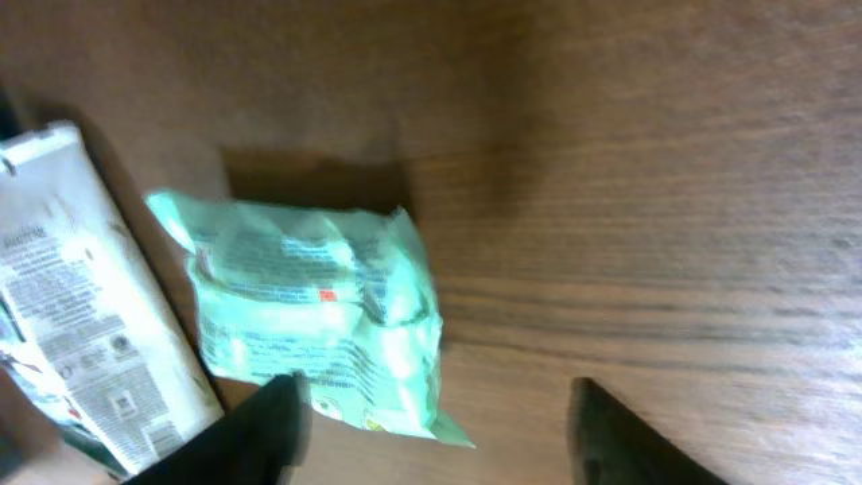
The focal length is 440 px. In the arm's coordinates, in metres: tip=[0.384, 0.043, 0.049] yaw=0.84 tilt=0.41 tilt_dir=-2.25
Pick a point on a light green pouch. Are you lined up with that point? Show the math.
Light green pouch: pixel (313, 283)
Spot straight below the gripper: (496, 278)
Gap right in the picture ≈ -0.046 m
Gap up in the picture ≈ 0.006 m
Picture right, in the arm's axes = (cos(yaw), sin(yaw)) = (cos(0.84), sin(0.84)) = (0.667, 0.745)
Picture up, in the arm's axes = (-sin(yaw), cos(yaw)) = (-0.745, 0.667)
Move = gap right × picture right + gap up × picture up = -0.046 × (0.667, 0.745) + 0.006 × (-0.745, 0.667) = (-0.035, -0.030) m
Target = tip + move = (0.384, 0.043) + (-0.035, -0.030) = (0.349, 0.013) m
Length of the move = √((-0.035)² + (-0.030)²) = 0.046 m
Lined up (within 0.02 m)? 0.046 ≥ 0.02, so no
